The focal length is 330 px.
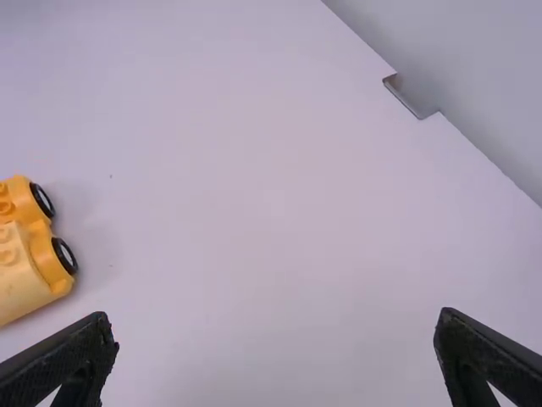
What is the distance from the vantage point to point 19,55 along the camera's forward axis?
31.0 cm

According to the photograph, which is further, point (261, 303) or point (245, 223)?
point (245, 223)

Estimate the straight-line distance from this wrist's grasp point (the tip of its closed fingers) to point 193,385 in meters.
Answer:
0.14

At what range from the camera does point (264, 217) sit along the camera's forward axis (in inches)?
10.49

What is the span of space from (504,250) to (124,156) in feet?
1.10

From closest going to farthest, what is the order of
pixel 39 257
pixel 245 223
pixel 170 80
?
pixel 39 257, pixel 245 223, pixel 170 80

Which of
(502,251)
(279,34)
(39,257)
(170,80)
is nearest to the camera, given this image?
(39,257)

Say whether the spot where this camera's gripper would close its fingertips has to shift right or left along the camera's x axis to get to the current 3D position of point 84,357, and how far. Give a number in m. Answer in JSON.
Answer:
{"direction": "left", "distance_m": 0.047}

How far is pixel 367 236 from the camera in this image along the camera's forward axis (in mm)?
272

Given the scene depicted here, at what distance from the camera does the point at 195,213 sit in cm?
26.0

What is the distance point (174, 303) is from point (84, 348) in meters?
0.15

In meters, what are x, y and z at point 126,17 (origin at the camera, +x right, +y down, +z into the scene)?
(-0.158, -0.206, 0.356)

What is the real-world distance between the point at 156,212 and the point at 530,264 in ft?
1.03

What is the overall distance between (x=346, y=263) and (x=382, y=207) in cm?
6.4

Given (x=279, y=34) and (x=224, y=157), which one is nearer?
(x=224, y=157)

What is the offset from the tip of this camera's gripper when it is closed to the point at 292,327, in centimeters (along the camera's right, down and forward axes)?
(1.3, 4.8, 13.5)

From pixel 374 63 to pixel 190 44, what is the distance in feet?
0.68

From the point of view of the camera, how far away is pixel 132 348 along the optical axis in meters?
0.21

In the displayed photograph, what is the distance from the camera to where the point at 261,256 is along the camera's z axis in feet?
0.82

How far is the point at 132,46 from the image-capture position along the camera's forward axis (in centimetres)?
33.7

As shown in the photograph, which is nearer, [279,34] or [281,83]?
[281,83]

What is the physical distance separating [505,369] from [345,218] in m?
0.21

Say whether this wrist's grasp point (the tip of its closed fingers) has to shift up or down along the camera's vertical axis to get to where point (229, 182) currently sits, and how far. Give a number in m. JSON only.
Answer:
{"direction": "up", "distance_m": 0.055}

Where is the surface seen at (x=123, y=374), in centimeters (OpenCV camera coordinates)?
(-9.2, 10.3, 20.3)

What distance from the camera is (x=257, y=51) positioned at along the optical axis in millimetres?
361

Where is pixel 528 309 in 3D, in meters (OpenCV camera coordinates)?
(0.204, 0.081, 0.262)

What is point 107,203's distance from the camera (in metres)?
0.25
